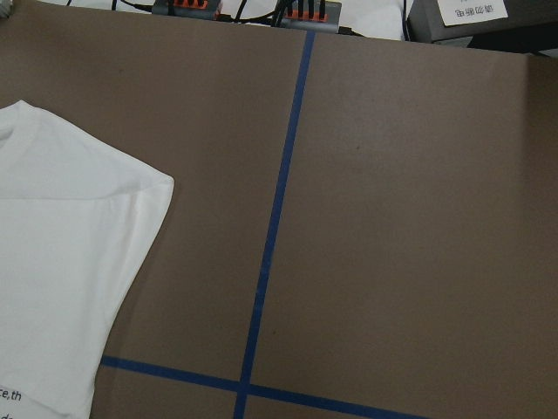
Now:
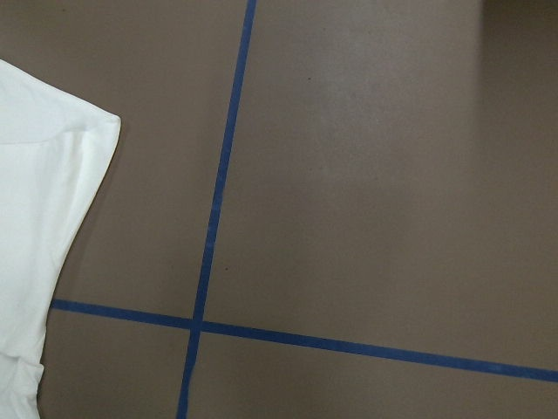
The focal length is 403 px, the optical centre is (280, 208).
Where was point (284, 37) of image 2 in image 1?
[333, 108]
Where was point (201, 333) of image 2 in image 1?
[248, 396]
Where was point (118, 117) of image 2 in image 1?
[171, 178]
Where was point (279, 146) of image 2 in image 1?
[327, 213]
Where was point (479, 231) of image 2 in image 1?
[520, 306]
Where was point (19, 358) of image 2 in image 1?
[68, 415]
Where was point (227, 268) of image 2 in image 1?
[274, 332]
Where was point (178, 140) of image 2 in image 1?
[229, 203]
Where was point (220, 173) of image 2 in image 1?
[269, 237]
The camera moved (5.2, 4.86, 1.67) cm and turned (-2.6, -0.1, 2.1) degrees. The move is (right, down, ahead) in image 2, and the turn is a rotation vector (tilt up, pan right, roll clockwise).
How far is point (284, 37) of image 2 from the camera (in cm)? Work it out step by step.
Same point in image 1: (333, 108)
Lens distortion: small
Corrected for the turn = (333, 108) rotated by (2.6, 0.1, -2.1) degrees = (330, 86)
Shift in y = 86 - 37 = 49 px
Pixels from centre = 86 - 208 = -122 px
Depth = (focal length * move down - pixels from centre * move ahead) / shift = (403 * 4.86 - (-122) * 1.67) / 49 = (1958.58 - (-203.74)) / 49 = 2162.32 / 49 = 44.1 cm
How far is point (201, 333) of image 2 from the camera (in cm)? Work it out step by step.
Same point in image 1: (248, 396)
Lens distortion: small
Corrected for the turn = (248, 396) rotated by (2.6, 0.1, -2.1) degrees = (256, 375)
Shift in x = 256 - 201 = 55 px
Pixels from centre = 256 - 280 = -24 px
Depth = (focal length * move right - pixels from centre * move ahead) / shift = (403 * 5.2 - (-24) * 1.67) / 55 = (2095.6 - (-40.08)) / 55 = 2135.68 / 55 = 38.8 cm
